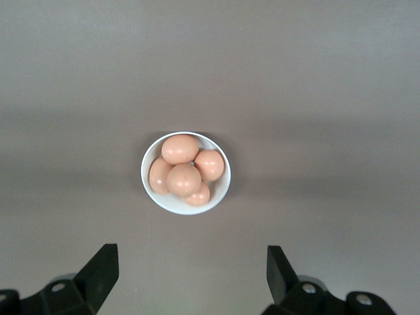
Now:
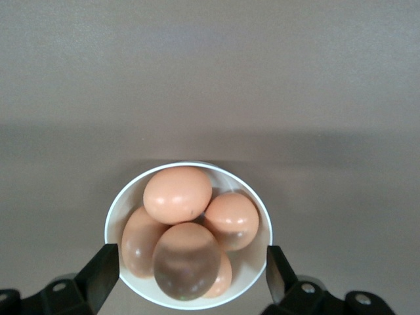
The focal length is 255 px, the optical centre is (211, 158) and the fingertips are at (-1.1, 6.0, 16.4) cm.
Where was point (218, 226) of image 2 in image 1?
[201, 166]
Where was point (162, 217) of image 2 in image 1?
[171, 160]
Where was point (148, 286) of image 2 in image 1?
[164, 201]
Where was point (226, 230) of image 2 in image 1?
[205, 168]
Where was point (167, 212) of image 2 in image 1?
[174, 158]
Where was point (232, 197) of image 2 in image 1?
[209, 151]
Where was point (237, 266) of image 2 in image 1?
[213, 191]
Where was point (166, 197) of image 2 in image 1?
[173, 150]
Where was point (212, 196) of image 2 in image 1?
[198, 151]
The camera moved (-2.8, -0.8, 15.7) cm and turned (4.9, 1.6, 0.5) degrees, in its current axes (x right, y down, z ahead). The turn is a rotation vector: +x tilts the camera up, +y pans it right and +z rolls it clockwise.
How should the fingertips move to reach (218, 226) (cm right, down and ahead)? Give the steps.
In image 1: (201, 166)
Lens distortion: small
Without the rotation = (201, 166) rotated by (-4.9, -1.6, -0.5) degrees = (194, 188)
Disparity in y = 188 - 226 = -38 px
Pixels from centre = 188 - 158 = 30 px
Depth = (focal length * move down - pixels from centre * move ahead) / disparity = (255 * (-0.8) - 30 * 15.7) / (-38) = (-204 - 471) / (-38) = -675 / (-38) = 17.8 cm
Right of the camera = (x - centre x) * depth / focal length = (218 - 211) * 17.8 / 255 = 0.5 cm
Down from the camera = (y - centre y) * depth / focal length = (226 - 158) * 17.8 / 255 = 4.7 cm
From the fingertips = (right, down, depth) - fingertips = (0.5, 4.7, 17.8) - (-1.1, 6.0, 16.4) = (1.6, -1.3, 1.4) cm
Would the fingertips close on that exact spot? no
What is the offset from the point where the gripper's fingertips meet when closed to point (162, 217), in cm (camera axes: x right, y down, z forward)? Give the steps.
In image 1: (171, 160)
Lens distortion: small
Without the rotation = (171, 160) rotated by (-4.9, -1.6, -0.5) degrees = (164, 182)
Disparity in y = 182 - 217 = -35 px
Pixels from centre = 182 - 158 = 24 px
Depth = (focal length * move down - pixels from centre * move ahead) / disparity = (255 * (-0.8) - 24 * 15.7) / (-35) = (-204 - 376.8) / (-35) = -580.8 / (-35) = 16.6 cm
Right of the camera = (x - centre x) * depth / focal length = (162 - 211) * 16.6 / 255 = -3.2 cm
Down from the camera = (y - centre y) * depth / focal length = (217 - 158) * 16.6 / 255 = 3.8 cm
From the fingertips = (right, down, depth) - fingertips = (-3.2, 3.8, 16.6) - (-1.1, 6.0, 16.4) = (-2.1, -2.2, 0.2) cm
Would the fingertips close on that exact spot? no
